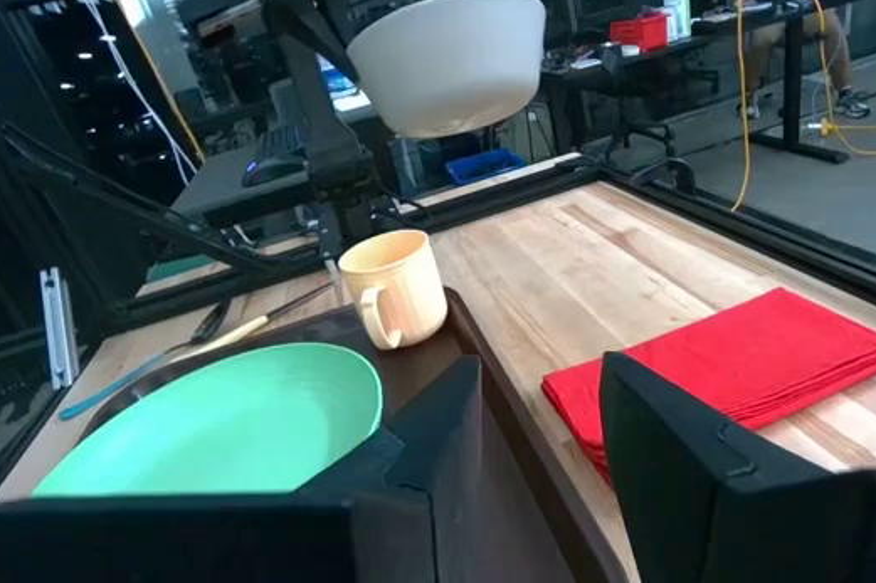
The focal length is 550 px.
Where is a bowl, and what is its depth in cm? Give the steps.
Position in the image: (448, 56)
Edge pixels: (364, 90), (543, 37)
Size in the image = √((543 − 364)² + (90 − 37)²) = 187 px
Real size ≈ 14.3 cm
Depth = focal length × real size ÷ size in the image = 550 × 14.3 ÷ 187 = 42.1 cm
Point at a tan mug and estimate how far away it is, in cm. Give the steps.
Position in the image: (392, 271)
Edge pixels: (356, 305), (437, 273)
Size in the image = √((437 − 356)² + (305 − 273)²) = 87 px
Real size ≈ 8.1 cm
Depth = focal length × real size ÷ size in the image = 550 × 8.1 ÷ 87 = 51.2 cm
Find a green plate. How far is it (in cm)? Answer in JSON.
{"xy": [261, 417], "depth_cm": 46.3}
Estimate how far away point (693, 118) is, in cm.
367.8
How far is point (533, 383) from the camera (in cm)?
43.1
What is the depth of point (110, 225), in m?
0.743
